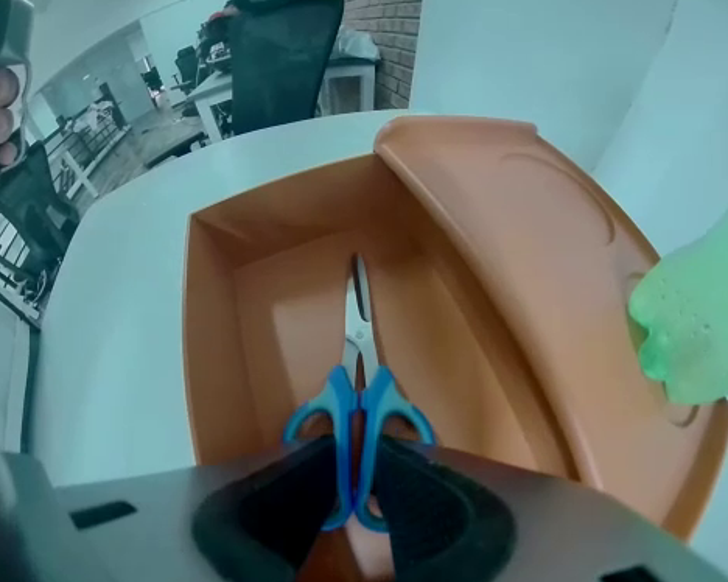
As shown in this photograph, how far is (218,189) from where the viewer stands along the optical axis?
0.226m

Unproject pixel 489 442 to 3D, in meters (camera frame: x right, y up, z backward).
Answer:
(0.069, -0.079, -0.102)

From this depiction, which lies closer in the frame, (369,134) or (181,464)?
(181,464)

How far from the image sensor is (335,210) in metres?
0.157

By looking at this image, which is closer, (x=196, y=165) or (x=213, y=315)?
(x=213, y=315)

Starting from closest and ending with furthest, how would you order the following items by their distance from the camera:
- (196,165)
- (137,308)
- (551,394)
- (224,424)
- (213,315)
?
(551,394) < (224,424) < (213,315) < (137,308) < (196,165)

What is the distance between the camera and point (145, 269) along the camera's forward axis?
16.9 centimetres

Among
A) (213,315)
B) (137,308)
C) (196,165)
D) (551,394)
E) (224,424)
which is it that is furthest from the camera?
(196,165)

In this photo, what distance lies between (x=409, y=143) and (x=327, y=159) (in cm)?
15.5

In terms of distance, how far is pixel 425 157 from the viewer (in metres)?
0.121

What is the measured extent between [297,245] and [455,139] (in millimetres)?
126

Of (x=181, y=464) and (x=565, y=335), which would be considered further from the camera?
(x=181, y=464)

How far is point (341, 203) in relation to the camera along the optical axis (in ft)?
0.503

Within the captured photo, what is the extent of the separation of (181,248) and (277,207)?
0.119 m

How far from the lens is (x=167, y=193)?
0.759ft

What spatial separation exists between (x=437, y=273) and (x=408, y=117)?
0.317 feet

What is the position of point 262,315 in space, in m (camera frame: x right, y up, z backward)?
(-0.066, -0.014, -0.143)

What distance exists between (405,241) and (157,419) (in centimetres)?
20.7

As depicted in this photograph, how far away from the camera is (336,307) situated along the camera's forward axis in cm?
14.5

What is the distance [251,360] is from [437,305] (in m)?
0.120

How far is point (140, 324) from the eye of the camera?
5.50 inches

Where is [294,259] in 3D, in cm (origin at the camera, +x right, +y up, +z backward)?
(-4.9, 2.3, -16.4)

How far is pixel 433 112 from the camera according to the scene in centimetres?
35.1
